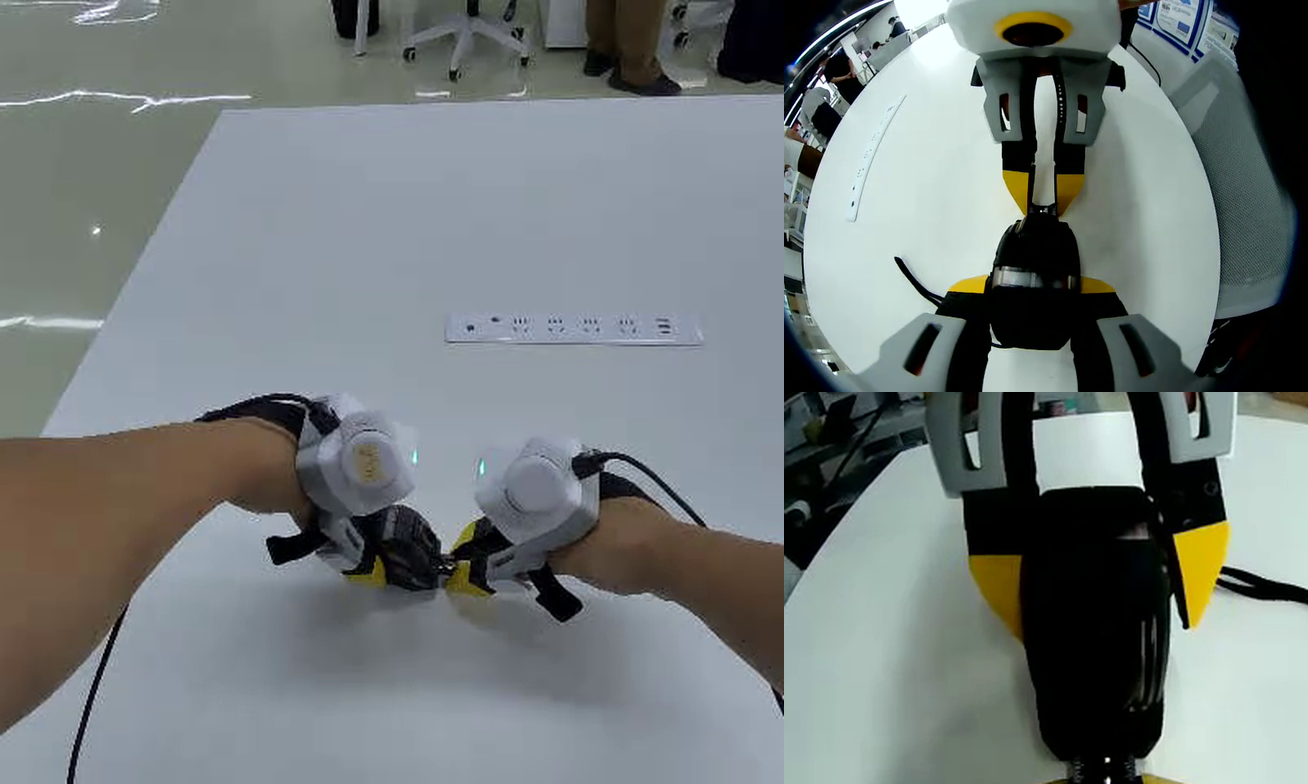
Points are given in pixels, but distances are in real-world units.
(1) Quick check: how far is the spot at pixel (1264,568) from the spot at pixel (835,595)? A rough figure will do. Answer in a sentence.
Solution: The 3D distance between the spot at pixel (1264,568) and the spot at pixel (835,595) comes to 12 inches.
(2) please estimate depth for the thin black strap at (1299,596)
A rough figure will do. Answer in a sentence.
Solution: The thin black strap at (1299,596) is at a depth of 6 inches.
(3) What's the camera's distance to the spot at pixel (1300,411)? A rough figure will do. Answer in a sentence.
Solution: The spot at pixel (1300,411) appears at a camera distance of 110 inches.
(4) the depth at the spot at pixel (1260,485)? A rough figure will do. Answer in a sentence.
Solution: Looking through the camera, the spot at pixel (1260,485) is about 10 inches away.
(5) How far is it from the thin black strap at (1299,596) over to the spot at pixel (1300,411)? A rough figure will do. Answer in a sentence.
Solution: The thin black strap at (1299,596) and the spot at pixel (1300,411) sit about 168 inches from each other.
